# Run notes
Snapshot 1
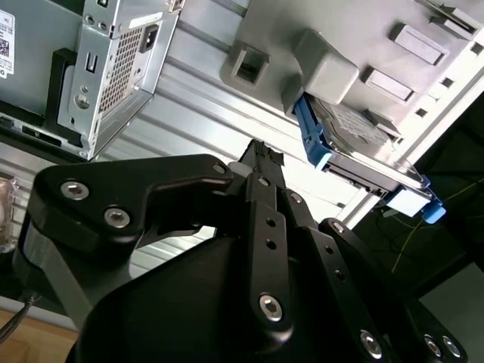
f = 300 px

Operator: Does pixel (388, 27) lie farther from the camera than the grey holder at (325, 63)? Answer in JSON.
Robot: {"value": true}
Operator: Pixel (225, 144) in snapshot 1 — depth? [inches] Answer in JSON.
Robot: {"value_in": 15.3}
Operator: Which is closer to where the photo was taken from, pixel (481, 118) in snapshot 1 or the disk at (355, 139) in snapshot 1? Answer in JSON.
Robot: {"value": "disk at (355, 139) in snapshot 1"}
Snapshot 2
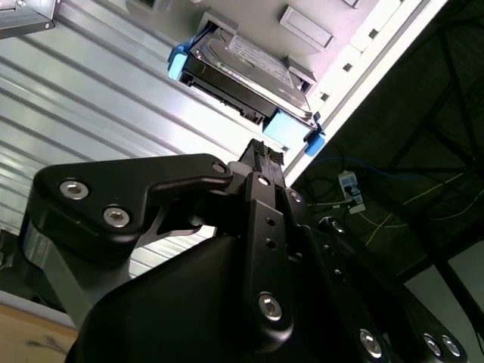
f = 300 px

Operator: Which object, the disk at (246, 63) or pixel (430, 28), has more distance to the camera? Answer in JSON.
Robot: {"value": "pixel (430, 28)"}
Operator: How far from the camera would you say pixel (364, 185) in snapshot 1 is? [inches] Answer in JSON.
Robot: {"value_in": 9.1}
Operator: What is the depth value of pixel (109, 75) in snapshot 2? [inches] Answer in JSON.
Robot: {"value_in": 13.7}
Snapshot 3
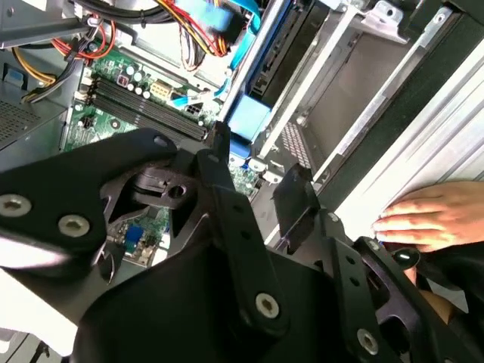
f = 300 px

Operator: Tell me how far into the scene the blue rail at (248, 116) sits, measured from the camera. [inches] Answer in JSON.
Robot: {"value_in": 7.8}
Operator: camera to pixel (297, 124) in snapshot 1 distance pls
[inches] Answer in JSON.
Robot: {"value_in": 14.6}
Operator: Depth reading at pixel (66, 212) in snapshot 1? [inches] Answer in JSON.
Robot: {"value_in": 2.6}
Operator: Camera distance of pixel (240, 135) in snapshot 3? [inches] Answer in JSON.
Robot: {"value_in": 8.1}
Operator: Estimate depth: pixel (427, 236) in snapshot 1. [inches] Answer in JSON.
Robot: {"value_in": 58.5}
